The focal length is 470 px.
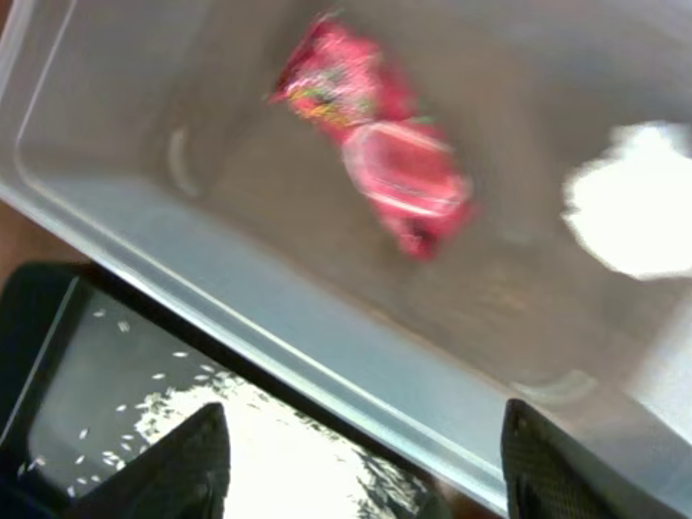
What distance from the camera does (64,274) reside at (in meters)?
0.288

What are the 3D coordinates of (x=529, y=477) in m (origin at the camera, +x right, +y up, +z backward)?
(0.031, -0.037, -0.078)

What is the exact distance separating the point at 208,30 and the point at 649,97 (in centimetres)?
23.5

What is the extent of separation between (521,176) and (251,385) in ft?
0.640

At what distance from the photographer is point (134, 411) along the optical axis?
29.7 centimetres

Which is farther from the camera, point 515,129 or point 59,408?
point 59,408

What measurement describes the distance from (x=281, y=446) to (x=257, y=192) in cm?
15.2

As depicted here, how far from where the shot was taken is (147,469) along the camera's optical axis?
0.068 m

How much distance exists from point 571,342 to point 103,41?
276 mm

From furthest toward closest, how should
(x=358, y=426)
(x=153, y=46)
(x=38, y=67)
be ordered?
(x=153, y=46) → (x=38, y=67) → (x=358, y=426)

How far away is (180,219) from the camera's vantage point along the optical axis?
10.06 inches

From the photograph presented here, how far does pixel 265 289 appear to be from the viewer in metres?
0.232

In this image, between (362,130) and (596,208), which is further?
(362,130)

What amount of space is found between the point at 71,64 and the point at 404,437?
21.0cm

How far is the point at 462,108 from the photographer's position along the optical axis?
24.7 cm

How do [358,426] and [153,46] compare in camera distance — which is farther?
[153,46]

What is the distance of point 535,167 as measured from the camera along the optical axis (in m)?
0.244

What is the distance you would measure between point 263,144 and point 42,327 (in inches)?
7.03

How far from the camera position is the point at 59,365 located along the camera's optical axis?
11.94 inches

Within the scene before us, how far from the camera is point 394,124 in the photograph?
235 millimetres

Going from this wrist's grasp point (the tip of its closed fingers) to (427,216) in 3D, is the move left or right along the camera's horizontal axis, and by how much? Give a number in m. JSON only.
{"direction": "right", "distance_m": 0.038}

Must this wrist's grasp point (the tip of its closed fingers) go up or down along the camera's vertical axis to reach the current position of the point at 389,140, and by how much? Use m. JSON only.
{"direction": "up", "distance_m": 0.094}

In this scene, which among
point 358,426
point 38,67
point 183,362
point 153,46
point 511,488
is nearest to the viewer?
point 511,488

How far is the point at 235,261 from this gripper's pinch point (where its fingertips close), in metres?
0.163

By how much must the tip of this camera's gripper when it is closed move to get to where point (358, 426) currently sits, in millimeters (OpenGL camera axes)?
(1, -28, -79)

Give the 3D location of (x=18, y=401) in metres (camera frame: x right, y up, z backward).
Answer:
(-0.211, -0.092, -0.309)

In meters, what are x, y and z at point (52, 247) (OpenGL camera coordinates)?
(-0.182, 0.008, -0.298)
